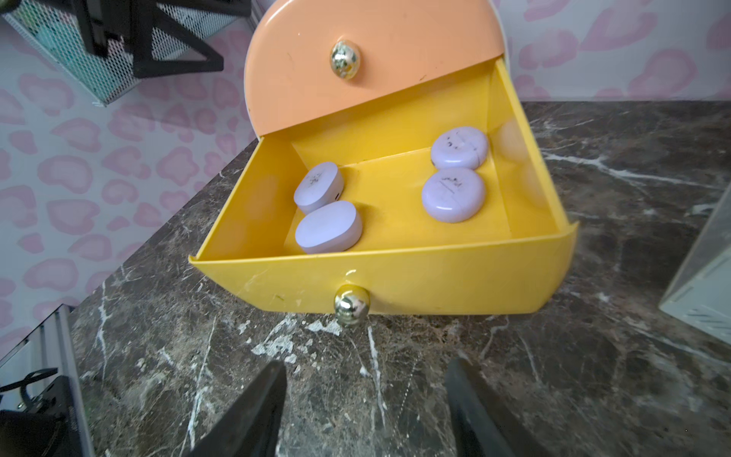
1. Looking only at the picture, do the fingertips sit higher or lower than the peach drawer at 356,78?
In the picture, the fingertips appear lower than the peach drawer at 356,78.
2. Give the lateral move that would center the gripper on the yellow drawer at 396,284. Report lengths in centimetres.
Seen from the wrist camera, the yellow drawer at 396,284 is offset from the fingertips by 1.8 cm to the right.
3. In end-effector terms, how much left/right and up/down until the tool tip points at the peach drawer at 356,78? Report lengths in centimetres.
Depth aside, aligning with the peach drawer at 356,78 needs a move of 0.7 cm to the left and 9.7 cm up.
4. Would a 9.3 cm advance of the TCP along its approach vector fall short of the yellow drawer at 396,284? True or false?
False.
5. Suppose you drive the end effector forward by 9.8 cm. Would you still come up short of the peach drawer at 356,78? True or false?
True.
